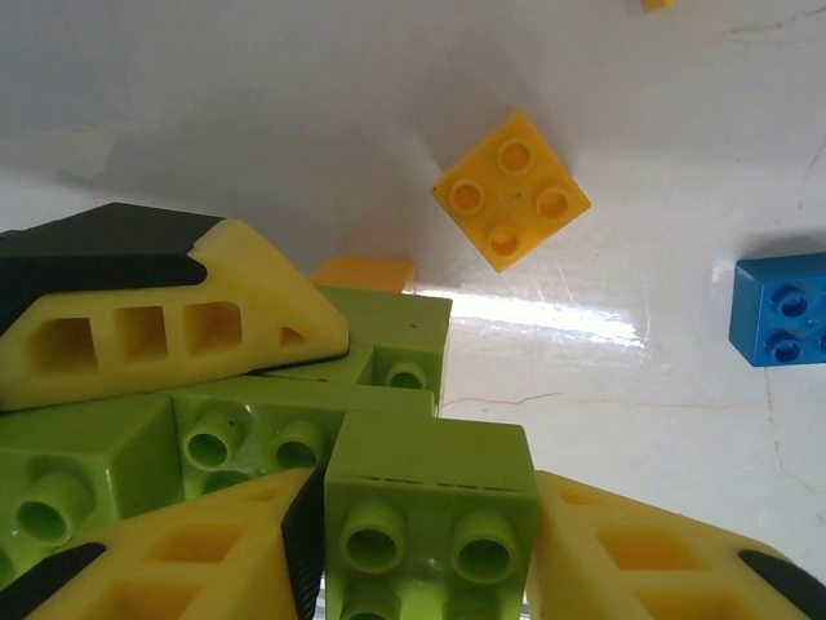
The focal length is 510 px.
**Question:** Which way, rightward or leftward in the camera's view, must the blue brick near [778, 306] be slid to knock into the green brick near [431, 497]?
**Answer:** leftward

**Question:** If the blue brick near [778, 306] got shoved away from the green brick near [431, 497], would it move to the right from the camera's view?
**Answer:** yes

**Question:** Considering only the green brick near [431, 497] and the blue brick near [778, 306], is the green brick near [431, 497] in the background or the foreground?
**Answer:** the foreground

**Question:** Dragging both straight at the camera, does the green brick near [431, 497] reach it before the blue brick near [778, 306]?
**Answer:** yes

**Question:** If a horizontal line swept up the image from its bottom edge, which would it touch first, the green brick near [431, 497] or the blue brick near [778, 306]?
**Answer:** the green brick

